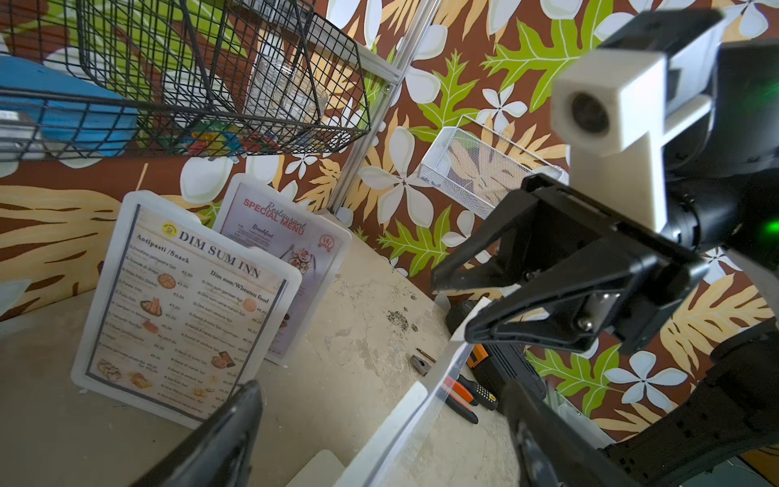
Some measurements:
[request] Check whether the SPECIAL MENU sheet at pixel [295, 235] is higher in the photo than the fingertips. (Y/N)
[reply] Y.
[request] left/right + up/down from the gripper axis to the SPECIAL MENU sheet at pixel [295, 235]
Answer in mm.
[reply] Move 122 mm left and 71 mm down.
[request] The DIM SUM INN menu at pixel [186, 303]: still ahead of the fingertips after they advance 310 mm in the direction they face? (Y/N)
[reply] N
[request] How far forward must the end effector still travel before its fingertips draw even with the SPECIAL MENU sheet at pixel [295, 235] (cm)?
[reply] Something like 26.5 cm.
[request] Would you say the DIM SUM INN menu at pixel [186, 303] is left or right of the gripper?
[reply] Easy: left.
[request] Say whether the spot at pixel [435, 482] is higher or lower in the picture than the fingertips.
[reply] The spot at pixel [435, 482] is lower in the picture.
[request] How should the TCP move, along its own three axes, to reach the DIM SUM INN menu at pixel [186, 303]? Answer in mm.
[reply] Move 199 mm left, 85 mm down and 152 mm forward.
